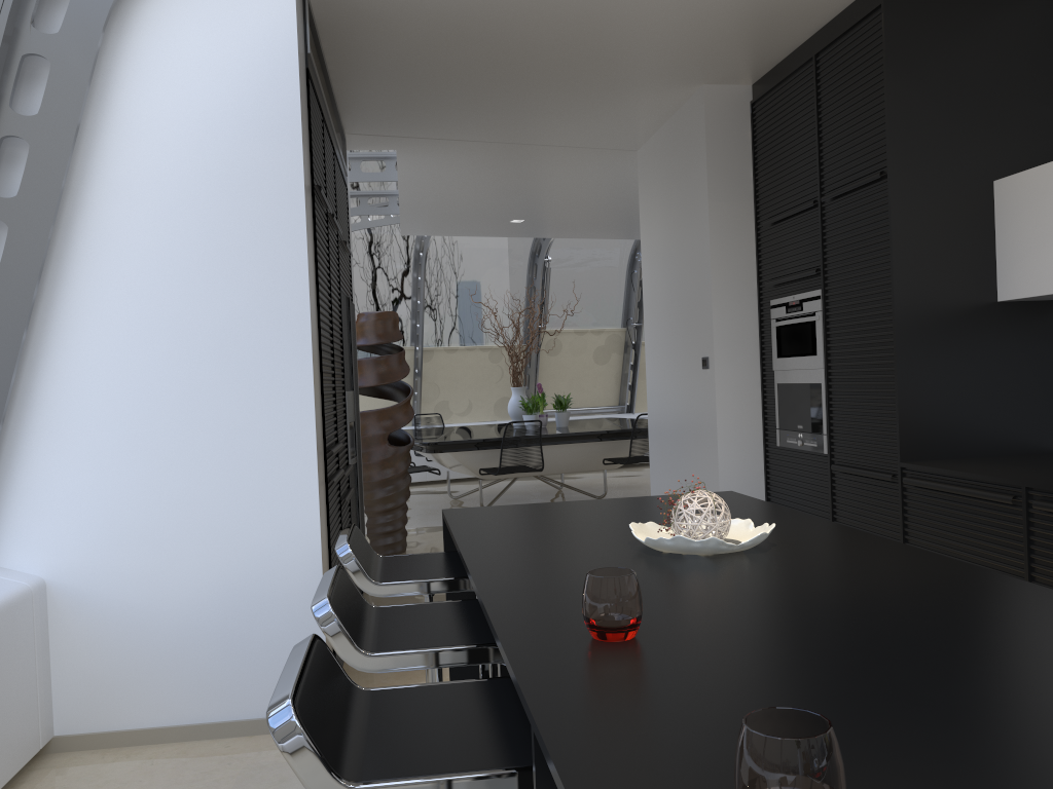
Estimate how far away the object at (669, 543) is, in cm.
220.7
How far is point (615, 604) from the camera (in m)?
1.41
